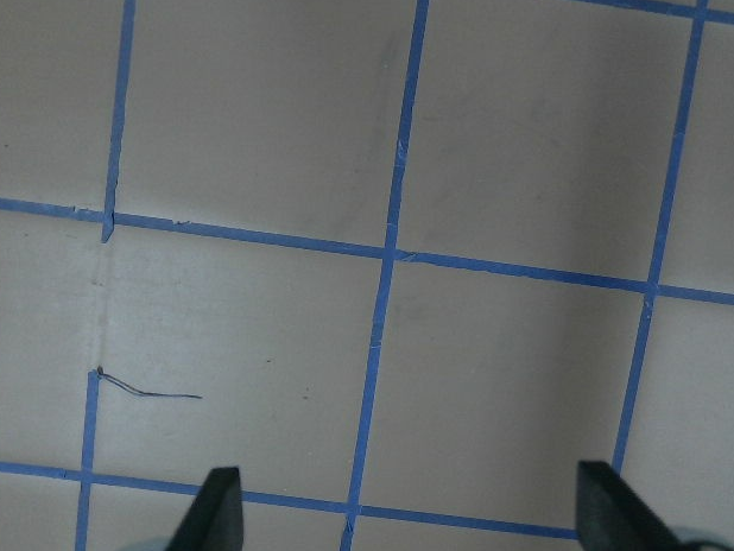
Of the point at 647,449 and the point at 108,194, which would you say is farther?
the point at 647,449

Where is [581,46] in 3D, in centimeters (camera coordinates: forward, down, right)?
(47.6, -19.7, 18.4)

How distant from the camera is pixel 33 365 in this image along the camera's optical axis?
0.495 metres

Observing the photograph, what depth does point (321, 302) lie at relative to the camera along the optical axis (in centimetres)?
49.4

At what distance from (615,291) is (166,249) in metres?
0.403

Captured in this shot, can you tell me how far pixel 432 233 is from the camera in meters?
0.490

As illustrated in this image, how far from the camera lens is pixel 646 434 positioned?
1.686 ft

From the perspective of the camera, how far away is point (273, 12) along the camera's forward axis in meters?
0.467

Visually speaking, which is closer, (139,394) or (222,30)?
(222,30)

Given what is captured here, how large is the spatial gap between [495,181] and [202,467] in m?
0.372

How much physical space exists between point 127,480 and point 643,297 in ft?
1.642

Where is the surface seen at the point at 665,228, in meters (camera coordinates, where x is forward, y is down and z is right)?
(0.494, -0.042, 0.267)

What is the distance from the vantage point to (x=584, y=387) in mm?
508

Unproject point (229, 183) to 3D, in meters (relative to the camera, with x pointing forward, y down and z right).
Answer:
(0.482, -0.080, -0.120)

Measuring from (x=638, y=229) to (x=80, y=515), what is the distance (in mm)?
574

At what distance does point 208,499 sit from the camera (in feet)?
0.413

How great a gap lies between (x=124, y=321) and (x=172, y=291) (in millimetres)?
52

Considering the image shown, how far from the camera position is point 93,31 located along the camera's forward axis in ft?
1.528

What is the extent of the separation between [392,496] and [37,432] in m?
0.332

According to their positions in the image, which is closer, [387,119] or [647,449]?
[387,119]

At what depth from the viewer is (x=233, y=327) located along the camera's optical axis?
0.495 metres
